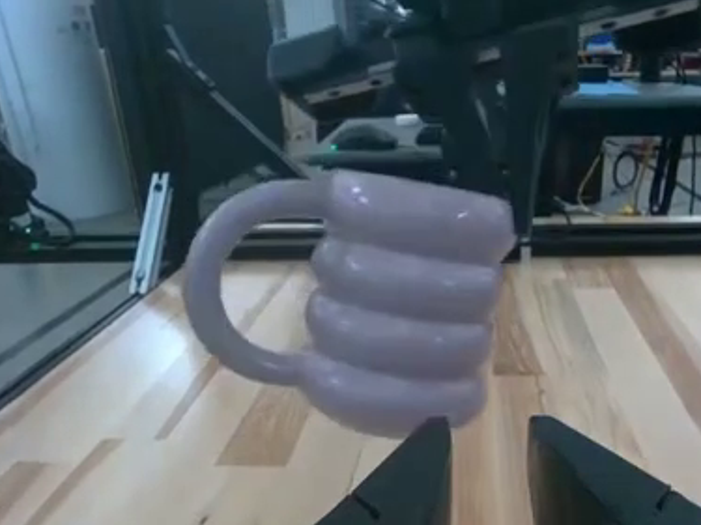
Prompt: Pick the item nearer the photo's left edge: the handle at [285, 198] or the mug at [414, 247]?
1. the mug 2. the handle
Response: 2. the handle

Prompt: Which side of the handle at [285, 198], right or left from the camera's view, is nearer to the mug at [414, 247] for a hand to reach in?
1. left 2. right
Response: 2. right

